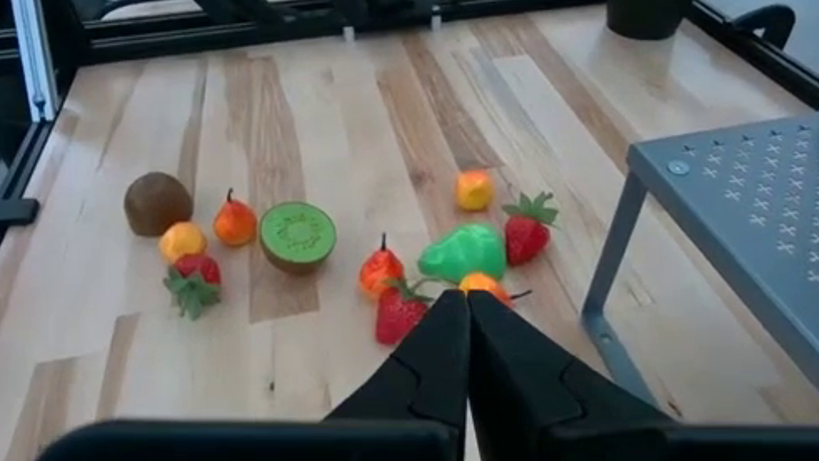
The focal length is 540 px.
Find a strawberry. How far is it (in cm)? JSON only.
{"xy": [532, 216], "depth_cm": 38.3}
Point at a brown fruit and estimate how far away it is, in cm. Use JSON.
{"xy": [157, 202], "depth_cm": 40.3}
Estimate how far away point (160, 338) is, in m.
0.35
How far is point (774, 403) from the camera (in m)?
0.31
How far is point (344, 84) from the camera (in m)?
0.57
